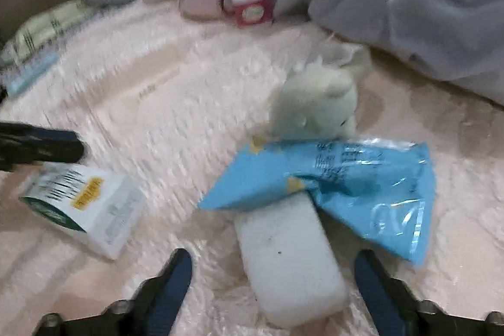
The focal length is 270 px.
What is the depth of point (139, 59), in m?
0.290
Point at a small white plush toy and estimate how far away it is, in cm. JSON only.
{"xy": [315, 105], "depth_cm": 14.3}
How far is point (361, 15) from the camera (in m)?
0.194
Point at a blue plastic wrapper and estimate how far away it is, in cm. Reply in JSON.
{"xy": [377, 186], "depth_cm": 12.2}
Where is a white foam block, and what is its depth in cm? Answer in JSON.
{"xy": [291, 266], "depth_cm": 10.9}
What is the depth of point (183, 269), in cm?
10.1
